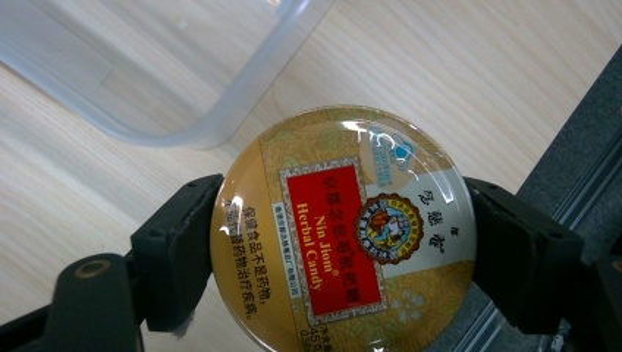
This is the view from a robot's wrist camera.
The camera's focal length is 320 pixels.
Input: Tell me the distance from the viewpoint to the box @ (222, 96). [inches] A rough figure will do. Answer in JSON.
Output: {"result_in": 9}
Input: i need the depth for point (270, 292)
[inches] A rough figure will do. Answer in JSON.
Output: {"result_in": 3}
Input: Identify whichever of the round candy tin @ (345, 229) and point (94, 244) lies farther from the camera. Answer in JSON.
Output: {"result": "point (94, 244)"}
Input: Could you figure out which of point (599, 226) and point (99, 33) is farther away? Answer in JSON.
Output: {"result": "point (599, 226)"}
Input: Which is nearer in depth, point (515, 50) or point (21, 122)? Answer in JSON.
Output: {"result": "point (21, 122)"}
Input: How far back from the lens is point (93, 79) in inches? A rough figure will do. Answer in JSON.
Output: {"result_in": 9}
